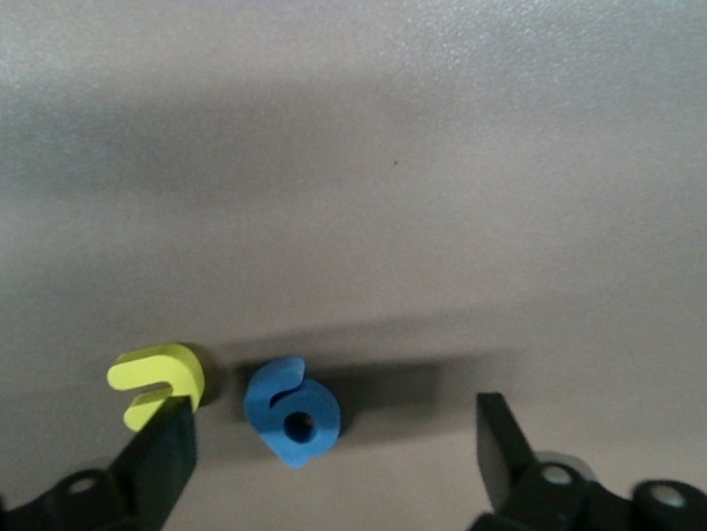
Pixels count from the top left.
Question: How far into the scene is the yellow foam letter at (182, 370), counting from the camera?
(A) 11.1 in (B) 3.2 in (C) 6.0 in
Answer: (C)

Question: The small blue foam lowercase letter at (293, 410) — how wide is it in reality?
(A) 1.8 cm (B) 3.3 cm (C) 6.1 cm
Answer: (B)

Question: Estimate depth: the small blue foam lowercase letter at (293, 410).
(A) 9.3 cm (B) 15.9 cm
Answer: (B)

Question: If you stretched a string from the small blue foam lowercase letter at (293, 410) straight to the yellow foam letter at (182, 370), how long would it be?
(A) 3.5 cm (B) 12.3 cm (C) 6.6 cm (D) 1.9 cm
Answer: (A)

